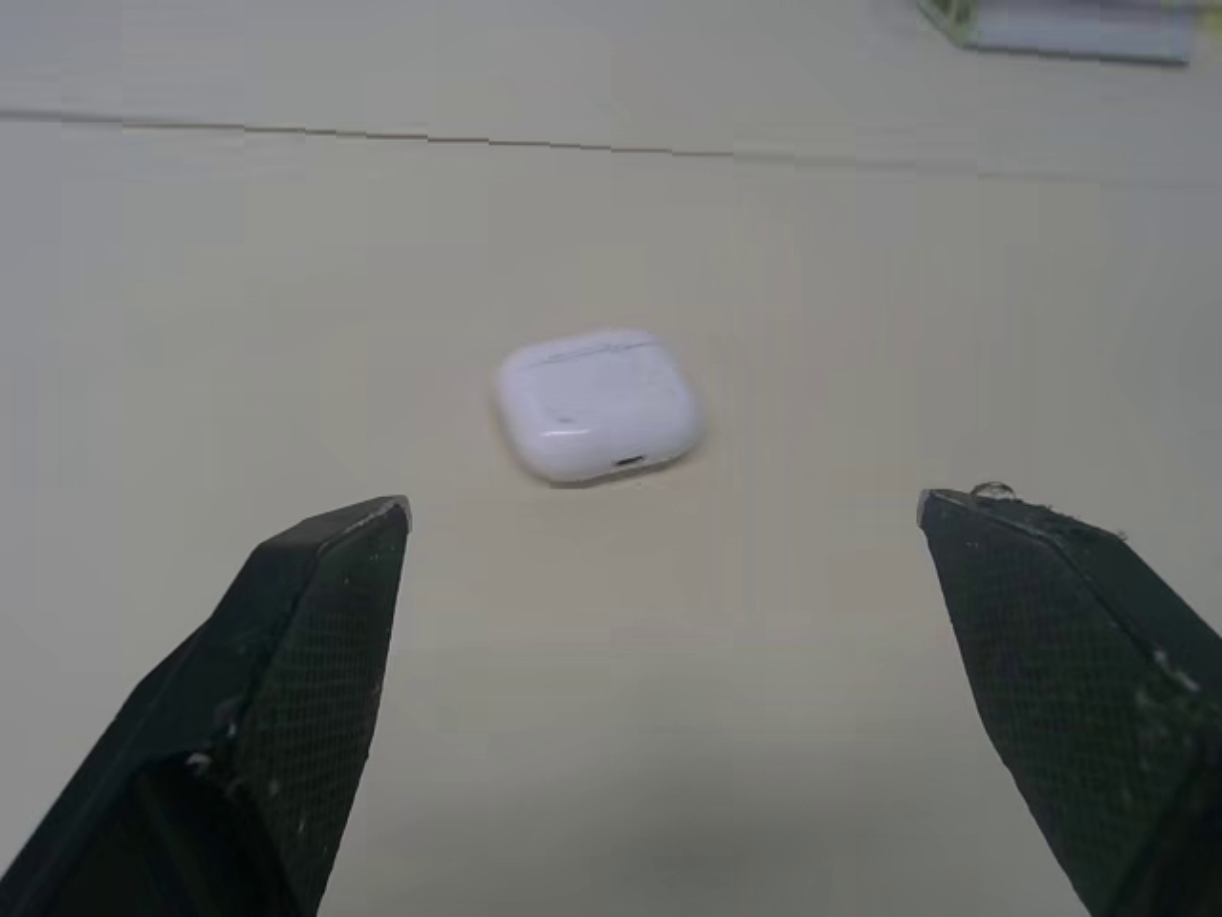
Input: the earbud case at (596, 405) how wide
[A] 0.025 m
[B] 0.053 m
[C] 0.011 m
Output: B
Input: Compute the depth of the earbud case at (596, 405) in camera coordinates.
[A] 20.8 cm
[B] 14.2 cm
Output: A
